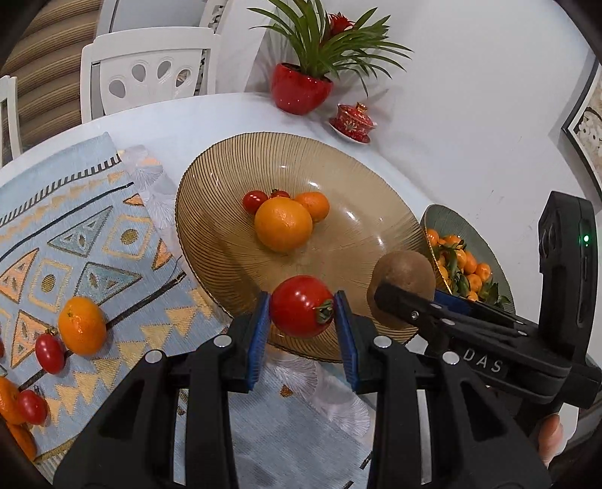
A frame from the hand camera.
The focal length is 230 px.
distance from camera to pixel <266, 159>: 26.7cm
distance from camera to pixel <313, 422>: 14.2cm
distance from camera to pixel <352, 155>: 49.6cm
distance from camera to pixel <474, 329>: 7.8cm
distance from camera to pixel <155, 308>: 15.4cm
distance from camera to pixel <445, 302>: 16.4cm
